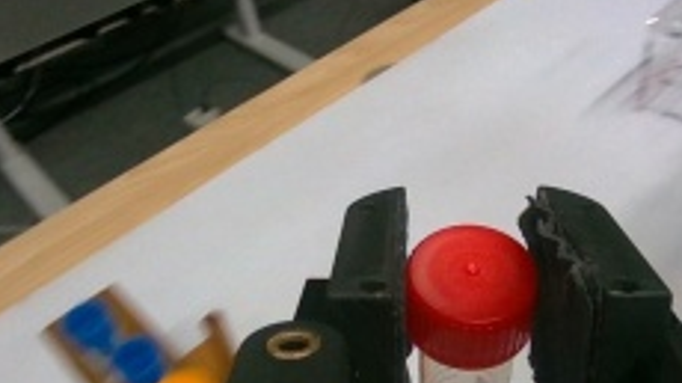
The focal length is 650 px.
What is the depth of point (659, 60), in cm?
46.4
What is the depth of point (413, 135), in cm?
50.3
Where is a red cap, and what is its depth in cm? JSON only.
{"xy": [472, 268], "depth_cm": 9.4}
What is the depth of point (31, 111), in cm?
180.7
